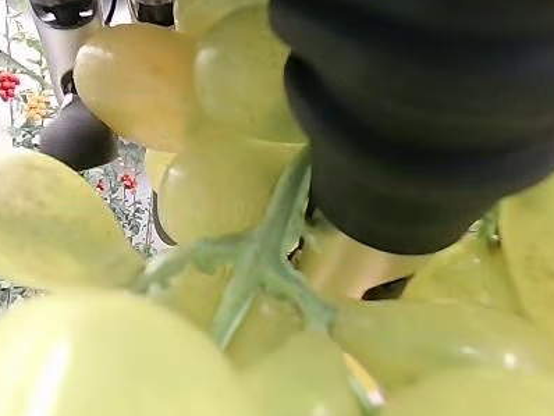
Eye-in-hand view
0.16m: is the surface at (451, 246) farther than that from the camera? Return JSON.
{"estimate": false}
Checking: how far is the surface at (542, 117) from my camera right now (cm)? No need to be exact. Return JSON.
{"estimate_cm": 6}
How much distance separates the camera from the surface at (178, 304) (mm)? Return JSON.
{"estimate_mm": 69}
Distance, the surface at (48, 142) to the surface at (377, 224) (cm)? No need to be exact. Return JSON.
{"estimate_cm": 8}
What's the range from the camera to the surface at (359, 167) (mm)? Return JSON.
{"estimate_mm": 65}
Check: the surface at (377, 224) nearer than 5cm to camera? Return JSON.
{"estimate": false}
